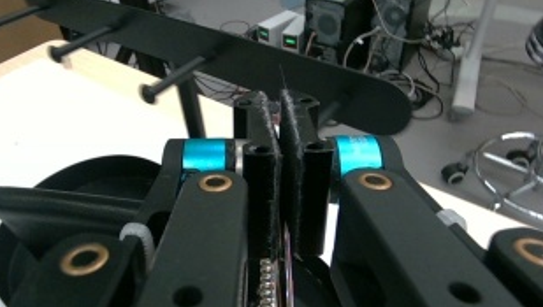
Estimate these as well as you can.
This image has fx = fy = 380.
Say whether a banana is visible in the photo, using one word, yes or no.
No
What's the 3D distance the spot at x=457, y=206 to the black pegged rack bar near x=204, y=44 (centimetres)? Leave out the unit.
28.0
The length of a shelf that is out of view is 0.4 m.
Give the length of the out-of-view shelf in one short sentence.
The out-of-view shelf is 0.4 m long.
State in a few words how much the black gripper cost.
Can't tell from the photo.
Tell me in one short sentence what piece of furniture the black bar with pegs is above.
The black bar with pegs is above a light-coloured table.
